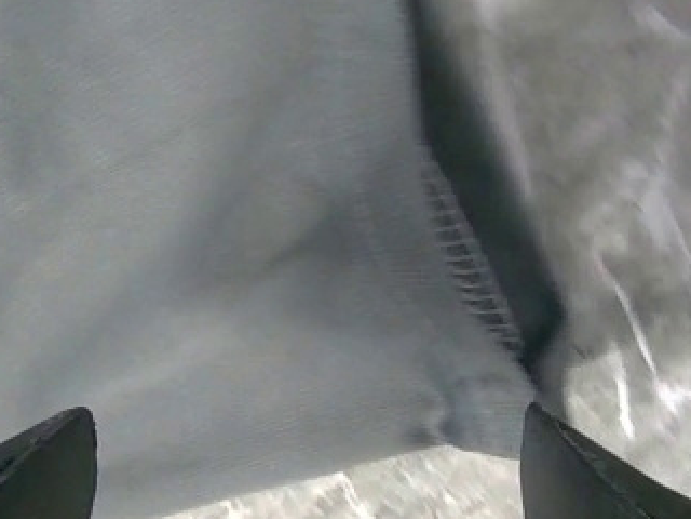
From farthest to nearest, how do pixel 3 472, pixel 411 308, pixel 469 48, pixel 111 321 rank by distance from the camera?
pixel 111 321 > pixel 411 308 > pixel 469 48 > pixel 3 472

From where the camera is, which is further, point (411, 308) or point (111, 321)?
point (111, 321)

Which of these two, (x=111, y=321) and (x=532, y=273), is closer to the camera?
(x=532, y=273)

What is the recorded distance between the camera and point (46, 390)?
0.210 metres

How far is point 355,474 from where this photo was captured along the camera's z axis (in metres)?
0.196

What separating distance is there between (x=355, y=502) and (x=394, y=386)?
0.037m

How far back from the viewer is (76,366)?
203mm

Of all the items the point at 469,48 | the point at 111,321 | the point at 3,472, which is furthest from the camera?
the point at 111,321

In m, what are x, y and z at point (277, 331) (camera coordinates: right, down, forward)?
(-0.015, 0.016, 0.183)

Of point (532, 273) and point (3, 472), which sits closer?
point (3, 472)

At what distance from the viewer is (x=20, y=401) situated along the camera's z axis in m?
0.214

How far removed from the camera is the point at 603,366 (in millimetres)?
166

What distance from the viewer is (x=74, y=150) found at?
17.5 centimetres

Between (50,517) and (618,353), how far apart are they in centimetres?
10.7

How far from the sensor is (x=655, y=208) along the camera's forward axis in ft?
0.489

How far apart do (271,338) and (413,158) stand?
53mm

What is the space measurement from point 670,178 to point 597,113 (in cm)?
1.7

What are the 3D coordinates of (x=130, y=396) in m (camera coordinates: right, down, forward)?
(-0.052, 0.033, 0.203)

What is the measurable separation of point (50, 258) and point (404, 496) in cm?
9.7

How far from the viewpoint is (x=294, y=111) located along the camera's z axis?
15.9cm

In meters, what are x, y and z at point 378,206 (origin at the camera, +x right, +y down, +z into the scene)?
(0.006, -0.010, 0.163)

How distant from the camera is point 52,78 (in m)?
0.169

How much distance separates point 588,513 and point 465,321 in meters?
0.067
